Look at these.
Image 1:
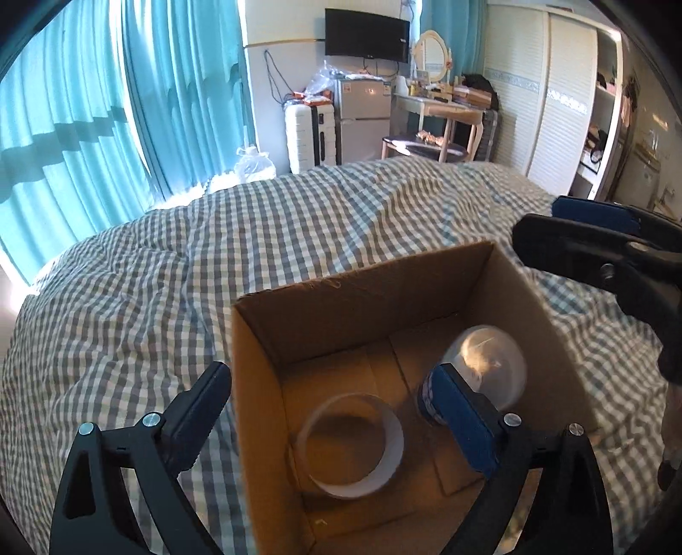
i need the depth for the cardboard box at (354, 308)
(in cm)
20.4 centimetres
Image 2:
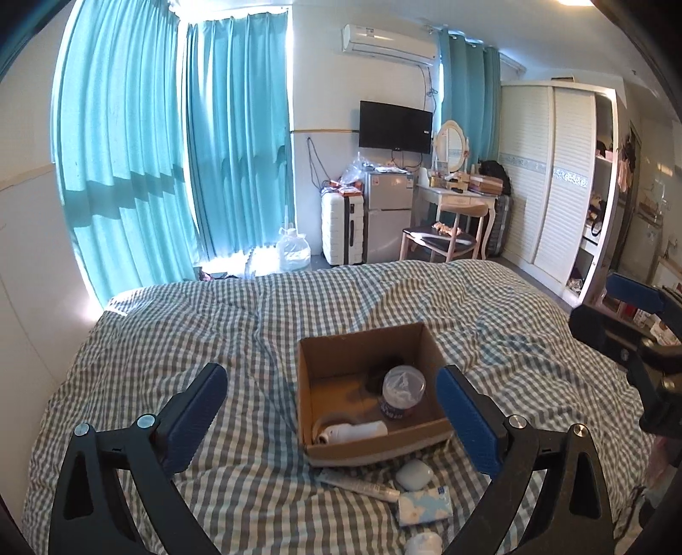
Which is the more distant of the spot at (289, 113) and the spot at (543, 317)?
the spot at (289, 113)
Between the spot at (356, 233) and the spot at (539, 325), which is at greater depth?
the spot at (356, 233)
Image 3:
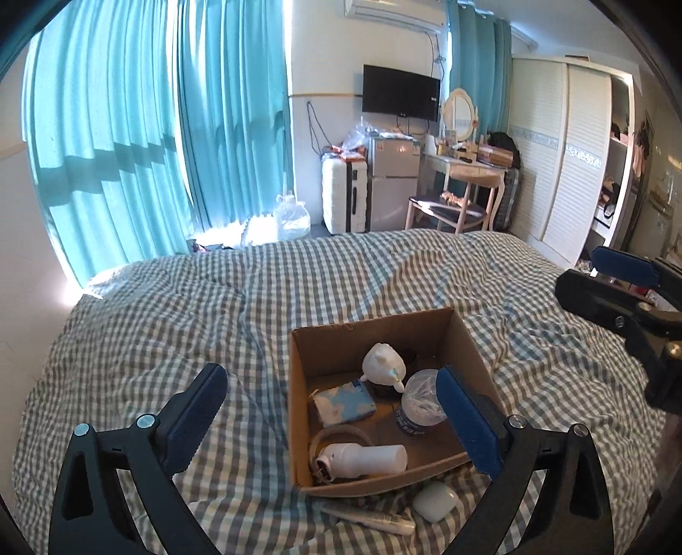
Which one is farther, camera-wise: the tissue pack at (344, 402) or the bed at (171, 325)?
the bed
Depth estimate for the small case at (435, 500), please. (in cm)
22.0 centimetres
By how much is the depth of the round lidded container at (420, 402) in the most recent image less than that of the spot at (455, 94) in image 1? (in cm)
134.4 centimetres
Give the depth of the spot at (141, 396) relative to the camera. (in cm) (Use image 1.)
19.0 centimetres
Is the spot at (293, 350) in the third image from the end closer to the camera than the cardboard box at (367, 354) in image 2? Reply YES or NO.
YES
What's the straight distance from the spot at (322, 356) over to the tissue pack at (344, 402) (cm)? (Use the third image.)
6.9 centimetres
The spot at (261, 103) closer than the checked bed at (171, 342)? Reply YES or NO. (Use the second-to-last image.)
NO
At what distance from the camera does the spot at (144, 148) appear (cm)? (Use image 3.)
104.4 centimetres
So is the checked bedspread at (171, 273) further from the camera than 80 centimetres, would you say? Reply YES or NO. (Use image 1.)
NO
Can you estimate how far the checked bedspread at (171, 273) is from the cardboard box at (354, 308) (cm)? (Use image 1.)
27.4 centimetres
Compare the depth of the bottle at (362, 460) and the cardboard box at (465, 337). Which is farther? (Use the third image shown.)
the cardboard box
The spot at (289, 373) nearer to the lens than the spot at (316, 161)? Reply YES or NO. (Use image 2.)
YES
